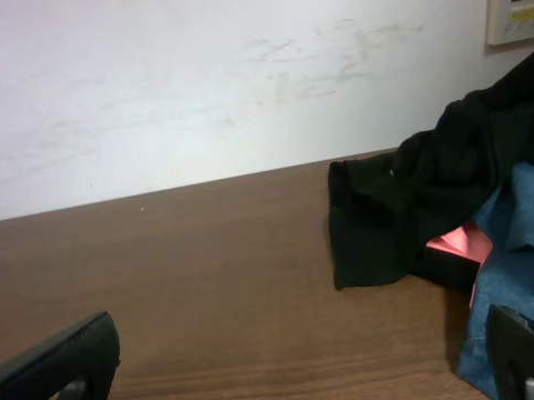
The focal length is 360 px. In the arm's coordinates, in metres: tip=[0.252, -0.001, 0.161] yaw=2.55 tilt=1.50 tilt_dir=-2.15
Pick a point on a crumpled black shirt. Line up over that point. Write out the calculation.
Crumpled black shirt: pixel (436, 189)
Going straight down, the gripper lands: below the picture
Error right in the picture ≈ 0.120 m
Error up in the picture ≈ 0.230 m
Picture right, in the arm's axes = (cos(yaw), sin(yaw)) = (cos(2.55), sin(2.55)) = (-0.830, 0.558)
Picture up, in the arm's axes = (-sin(yaw), cos(yaw)) = (-0.558, -0.830)
Move = error right × picture right + error up × picture up = 0.120 × (-0.830, 0.558) + 0.230 × (-0.558, -0.830) = (-0.228, -0.124) m
New position = tip + move = (0.252, -0.001) + (-0.228, -0.124) = (0.024, -0.125) m
Distance to move = √((-0.228)² + (-0.124)²) = 0.260 m
Lined up before the move (within 0.02 m)? 0.260 ≥ 0.02, so no
